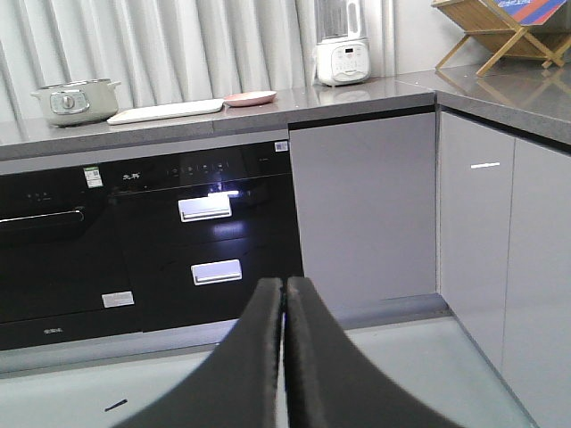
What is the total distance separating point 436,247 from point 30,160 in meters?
1.339

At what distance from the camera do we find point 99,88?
152.6cm

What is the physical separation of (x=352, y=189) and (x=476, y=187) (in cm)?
39.4

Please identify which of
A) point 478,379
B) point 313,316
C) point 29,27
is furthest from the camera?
point 29,27

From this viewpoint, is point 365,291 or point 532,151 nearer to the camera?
point 532,151

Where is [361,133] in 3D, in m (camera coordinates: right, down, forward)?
(0.238, -0.213, 1.383)

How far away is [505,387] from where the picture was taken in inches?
50.56

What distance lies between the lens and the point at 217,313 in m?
1.588

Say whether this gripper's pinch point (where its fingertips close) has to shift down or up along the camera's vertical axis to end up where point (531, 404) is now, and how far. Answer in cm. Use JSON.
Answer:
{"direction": "down", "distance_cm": 44.5}

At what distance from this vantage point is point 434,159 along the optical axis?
4.698ft

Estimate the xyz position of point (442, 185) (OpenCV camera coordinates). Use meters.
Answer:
(0.501, -0.050, 1.425)

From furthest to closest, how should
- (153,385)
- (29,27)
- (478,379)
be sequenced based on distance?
(29,27)
(153,385)
(478,379)

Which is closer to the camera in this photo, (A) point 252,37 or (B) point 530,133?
(B) point 530,133

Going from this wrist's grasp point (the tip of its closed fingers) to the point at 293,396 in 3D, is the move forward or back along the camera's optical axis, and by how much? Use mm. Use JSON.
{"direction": "back", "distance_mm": 32}

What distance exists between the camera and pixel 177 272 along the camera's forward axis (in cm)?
151.8

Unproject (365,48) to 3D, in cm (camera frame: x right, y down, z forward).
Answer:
(30.6, -58.9, 170.8)

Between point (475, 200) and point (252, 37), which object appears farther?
point (252, 37)

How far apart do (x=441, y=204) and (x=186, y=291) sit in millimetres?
910

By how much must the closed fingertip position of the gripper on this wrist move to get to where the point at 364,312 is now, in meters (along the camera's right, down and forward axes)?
(0.289, 0.380, 1.512)

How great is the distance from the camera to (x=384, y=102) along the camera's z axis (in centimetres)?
135.0

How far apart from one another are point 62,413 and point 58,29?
1.436 m

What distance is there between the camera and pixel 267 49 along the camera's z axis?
189.7 centimetres

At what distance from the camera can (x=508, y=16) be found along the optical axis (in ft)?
4.614

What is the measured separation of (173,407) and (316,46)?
1.869 metres

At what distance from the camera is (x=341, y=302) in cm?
160.8

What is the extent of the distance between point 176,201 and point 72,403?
744 mm

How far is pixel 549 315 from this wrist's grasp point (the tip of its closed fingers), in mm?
989
